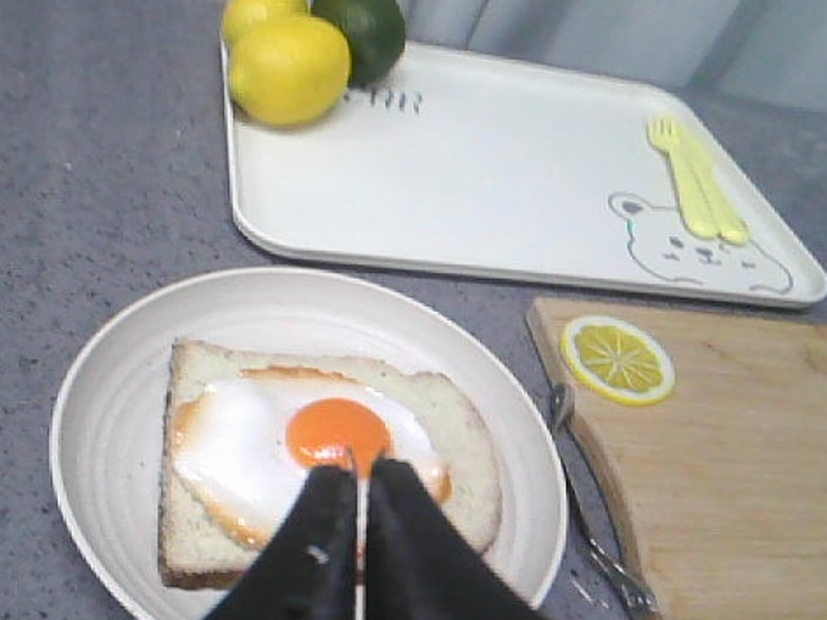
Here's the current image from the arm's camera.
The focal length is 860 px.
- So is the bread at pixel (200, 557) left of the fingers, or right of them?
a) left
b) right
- a
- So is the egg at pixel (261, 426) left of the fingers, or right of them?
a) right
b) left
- b
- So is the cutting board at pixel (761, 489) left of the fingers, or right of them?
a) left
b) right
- b
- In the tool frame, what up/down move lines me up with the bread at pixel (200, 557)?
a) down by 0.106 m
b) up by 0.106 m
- a
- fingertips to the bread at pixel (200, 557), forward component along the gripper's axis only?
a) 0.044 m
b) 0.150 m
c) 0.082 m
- b
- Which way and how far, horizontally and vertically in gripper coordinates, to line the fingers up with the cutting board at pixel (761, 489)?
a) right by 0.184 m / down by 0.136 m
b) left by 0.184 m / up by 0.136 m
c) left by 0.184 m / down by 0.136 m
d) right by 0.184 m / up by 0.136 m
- a
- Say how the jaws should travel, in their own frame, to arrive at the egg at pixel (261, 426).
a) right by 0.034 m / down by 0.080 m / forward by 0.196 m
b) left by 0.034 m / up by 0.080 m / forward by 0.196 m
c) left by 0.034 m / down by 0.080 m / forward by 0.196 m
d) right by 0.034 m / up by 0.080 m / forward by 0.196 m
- c
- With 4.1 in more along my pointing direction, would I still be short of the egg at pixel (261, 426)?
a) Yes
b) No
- a
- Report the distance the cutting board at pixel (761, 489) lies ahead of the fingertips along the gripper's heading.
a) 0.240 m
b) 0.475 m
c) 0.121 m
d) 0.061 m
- a
